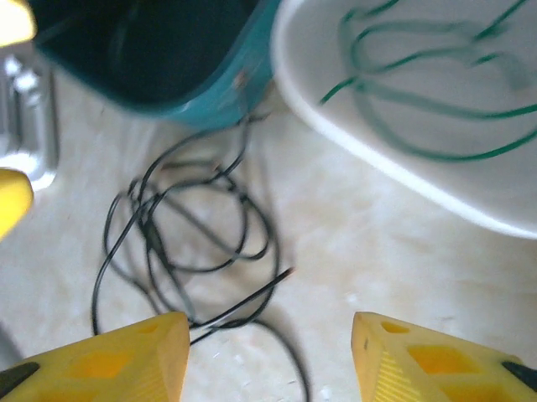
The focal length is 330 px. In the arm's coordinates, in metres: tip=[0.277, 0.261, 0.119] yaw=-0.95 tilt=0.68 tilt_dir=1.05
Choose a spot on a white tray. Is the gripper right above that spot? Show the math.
White tray: pixel (491, 192)
Going straight down, the gripper lands at: (327, 292)
Gap right in the picture ≈ 0.088 m
Gap up in the picture ≈ 0.053 m
Picture right, in the arm's axes = (cos(yaw), sin(yaw)) = (cos(-0.95), sin(-0.95)) = (0.582, -0.813)
Picture up, in the arm's axes = (-sin(yaw), cos(yaw)) = (0.813, 0.582)
Move = gap right × picture right + gap up × picture up = 0.088 × (0.582, -0.813) + 0.053 × (0.813, 0.582) = (0.094, -0.041) m
Target = tip + move = (0.277, 0.261) + (0.094, -0.041) = (0.371, 0.220) m
Length of the move = √(0.094² + (-0.041)²) = 0.103 m
Lined up (within 0.02 m)? 0.103 ≥ 0.02, so no
